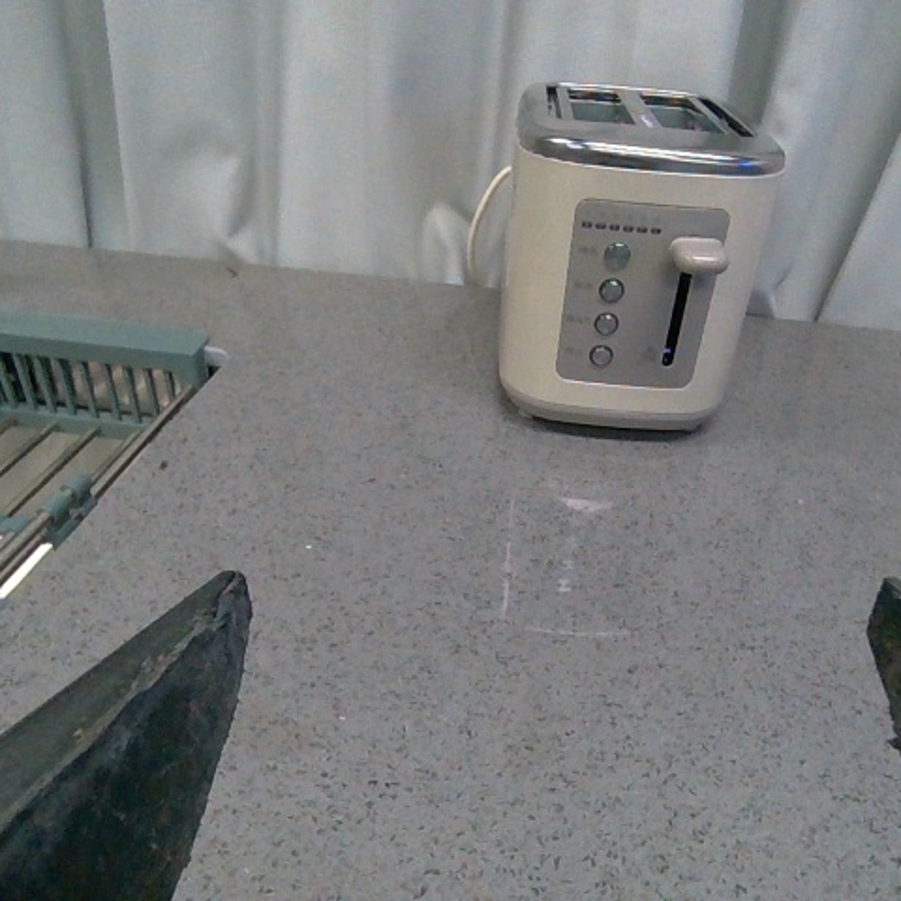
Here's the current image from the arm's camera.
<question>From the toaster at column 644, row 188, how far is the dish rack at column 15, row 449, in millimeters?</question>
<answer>518</answer>
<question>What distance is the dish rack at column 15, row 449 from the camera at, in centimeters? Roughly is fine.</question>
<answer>59</answer>
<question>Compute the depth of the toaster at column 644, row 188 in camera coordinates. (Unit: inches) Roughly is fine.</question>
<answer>16</answer>
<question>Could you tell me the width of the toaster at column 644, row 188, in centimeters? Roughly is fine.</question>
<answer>14</answer>
